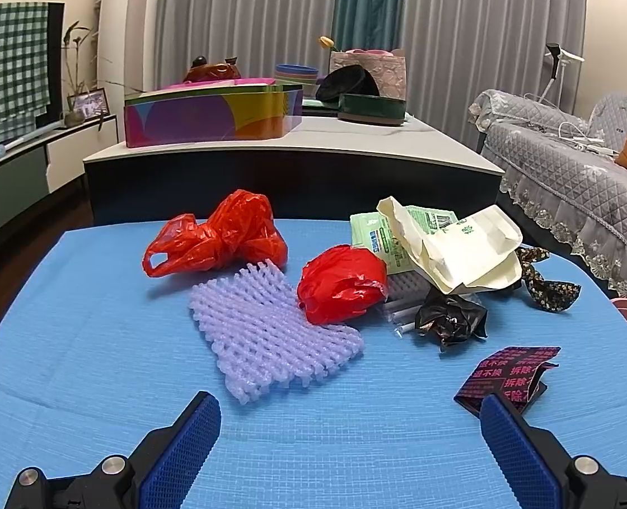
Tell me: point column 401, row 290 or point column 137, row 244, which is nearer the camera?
point column 401, row 290
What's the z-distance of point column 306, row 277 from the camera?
11.2 inches
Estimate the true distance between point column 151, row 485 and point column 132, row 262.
13.4 inches
